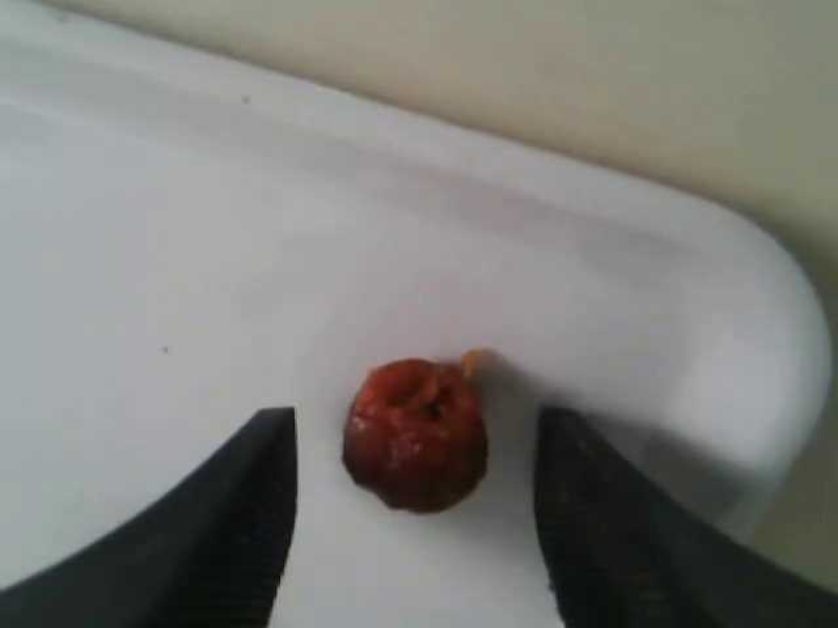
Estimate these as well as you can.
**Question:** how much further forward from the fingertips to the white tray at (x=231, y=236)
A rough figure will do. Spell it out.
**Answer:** Seventeen millimetres

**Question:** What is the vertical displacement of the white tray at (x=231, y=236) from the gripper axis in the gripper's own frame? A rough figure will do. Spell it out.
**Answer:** Thirty-eight millimetres up

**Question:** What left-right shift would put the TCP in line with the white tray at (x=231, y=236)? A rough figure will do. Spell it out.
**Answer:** Thirty-seven millimetres to the left

